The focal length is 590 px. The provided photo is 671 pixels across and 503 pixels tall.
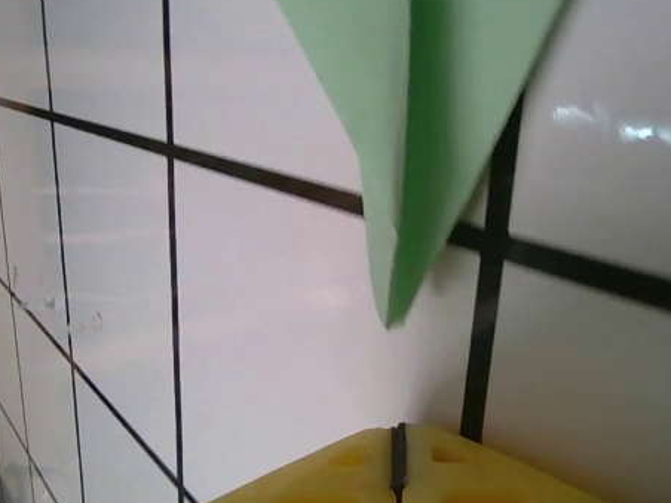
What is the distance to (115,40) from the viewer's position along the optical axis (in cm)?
16.9

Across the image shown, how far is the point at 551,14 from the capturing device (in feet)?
0.218

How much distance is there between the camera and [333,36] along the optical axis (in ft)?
0.314

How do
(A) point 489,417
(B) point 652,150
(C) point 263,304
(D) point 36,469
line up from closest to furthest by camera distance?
1. (B) point 652,150
2. (A) point 489,417
3. (C) point 263,304
4. (D) point 36,469

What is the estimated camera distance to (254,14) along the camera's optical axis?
0.376ft

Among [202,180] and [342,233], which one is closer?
[342,233]

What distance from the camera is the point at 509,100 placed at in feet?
0.237

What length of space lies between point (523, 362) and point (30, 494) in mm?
386

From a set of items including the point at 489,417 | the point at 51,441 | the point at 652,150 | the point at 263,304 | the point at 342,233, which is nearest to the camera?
the point at 652,150

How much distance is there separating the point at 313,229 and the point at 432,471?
0.051 m

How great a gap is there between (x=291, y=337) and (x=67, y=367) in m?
0.177

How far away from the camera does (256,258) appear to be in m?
0.128

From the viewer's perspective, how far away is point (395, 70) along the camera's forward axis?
8.6cm

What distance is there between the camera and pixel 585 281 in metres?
0.069

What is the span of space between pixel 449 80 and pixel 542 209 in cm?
2.2

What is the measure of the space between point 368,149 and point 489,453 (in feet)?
0.159

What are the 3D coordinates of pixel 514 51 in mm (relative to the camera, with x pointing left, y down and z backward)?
(-22, -25, -71)

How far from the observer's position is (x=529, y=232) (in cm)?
7.4

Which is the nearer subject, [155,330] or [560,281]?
[560,281]

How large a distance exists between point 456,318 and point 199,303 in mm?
84

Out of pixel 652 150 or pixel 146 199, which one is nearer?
pixel 652 150

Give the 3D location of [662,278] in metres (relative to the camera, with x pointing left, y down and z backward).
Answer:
(-0.036, 0.003, -0.062)

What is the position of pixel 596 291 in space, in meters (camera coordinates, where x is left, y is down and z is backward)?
(-0.031, 0.005, -0.068)
